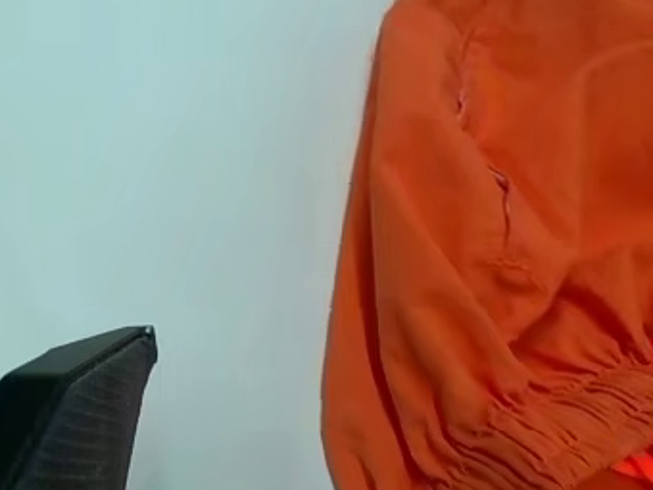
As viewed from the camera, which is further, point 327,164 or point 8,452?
point 327,164

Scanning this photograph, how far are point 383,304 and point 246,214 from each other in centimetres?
4.2

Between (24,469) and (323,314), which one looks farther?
(323,314)

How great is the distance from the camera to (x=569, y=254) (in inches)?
8.21

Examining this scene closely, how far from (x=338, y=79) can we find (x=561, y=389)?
0.106m

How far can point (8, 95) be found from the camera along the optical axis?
188 millimetres

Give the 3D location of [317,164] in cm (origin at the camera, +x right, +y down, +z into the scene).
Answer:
(-0.2, -2.2, 20.6)

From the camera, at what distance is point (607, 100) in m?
0.233

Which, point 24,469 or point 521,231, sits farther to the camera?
point 521,231

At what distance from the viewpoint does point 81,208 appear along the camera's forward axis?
0.596ft

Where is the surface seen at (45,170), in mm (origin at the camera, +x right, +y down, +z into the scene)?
(-68, -18, 183)

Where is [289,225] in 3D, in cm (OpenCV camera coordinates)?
(-1.0, -0.5, 19.5)

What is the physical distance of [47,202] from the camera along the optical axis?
18.0 cm

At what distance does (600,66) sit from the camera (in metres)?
0.237

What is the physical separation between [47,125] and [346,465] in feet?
0.361

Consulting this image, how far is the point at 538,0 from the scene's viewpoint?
10.34 inches

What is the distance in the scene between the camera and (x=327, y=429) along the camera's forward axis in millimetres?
176

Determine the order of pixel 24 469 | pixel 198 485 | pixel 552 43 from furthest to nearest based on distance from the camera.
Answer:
1. pixel 552 43
2. pixel 198 485
3. pixel 24 469

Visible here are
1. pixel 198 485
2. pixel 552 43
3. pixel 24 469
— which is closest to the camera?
pixel 24 469

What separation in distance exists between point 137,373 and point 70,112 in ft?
0.377

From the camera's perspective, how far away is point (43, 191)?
18.1 cm

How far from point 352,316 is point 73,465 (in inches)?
4.70

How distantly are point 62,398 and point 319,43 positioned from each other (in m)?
0.171
